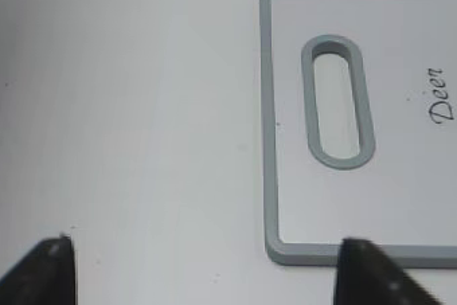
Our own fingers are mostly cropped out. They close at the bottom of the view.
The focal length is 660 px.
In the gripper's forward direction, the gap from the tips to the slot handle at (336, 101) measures 29.4 centimeters.
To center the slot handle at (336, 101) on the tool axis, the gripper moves 8.7 centimeters to the right and 6.7 centimeters down.
